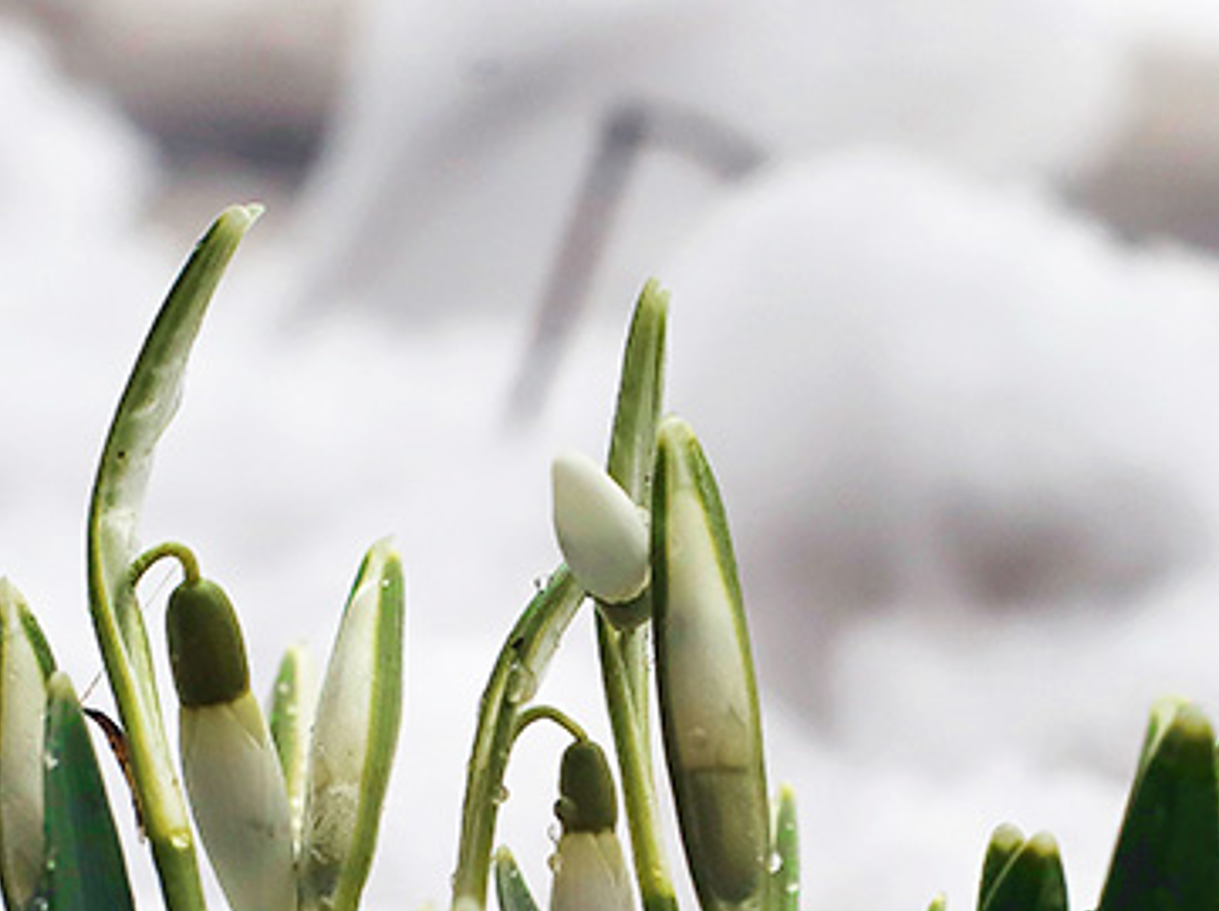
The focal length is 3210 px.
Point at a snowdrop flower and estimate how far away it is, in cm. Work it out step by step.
Location: (707, 679)
Endpoints: (673, 420), (734, 905)
Apparent size = sqrt((734 - 673)^2 + (905 - 420)^2) = 489 px
Real size ≈ 3.2 cm
Distance = focal length * real size / apparent size = 3210 * 3.2 / 489 = 21.0 cm
